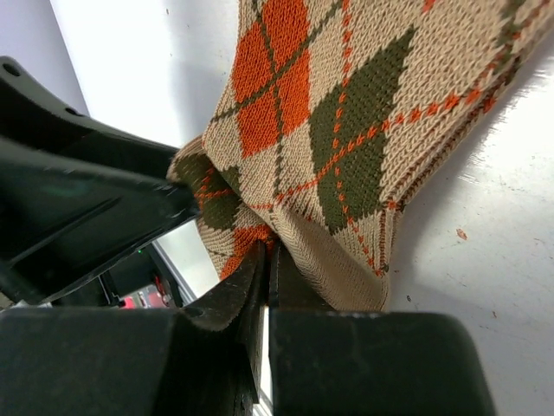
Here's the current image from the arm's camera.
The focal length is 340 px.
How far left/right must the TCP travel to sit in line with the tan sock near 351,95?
Laterally, the tan sock near 351,95 lies away from the gripper tips by 2.1 cm to the right.
